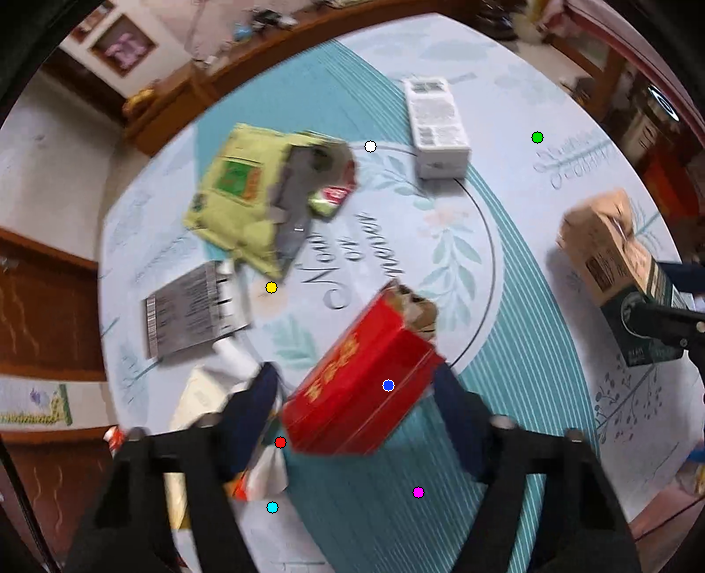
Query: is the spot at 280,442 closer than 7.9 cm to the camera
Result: No
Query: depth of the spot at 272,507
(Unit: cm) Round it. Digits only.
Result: 16
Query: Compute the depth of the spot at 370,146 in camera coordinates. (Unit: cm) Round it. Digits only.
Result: 19
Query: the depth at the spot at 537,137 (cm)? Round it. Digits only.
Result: 16
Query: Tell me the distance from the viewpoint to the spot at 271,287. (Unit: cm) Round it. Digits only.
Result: 19
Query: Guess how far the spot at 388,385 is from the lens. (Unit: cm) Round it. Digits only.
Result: 12
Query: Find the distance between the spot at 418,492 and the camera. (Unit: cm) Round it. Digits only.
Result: 14
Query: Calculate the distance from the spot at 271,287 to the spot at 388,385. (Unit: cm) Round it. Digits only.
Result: 12
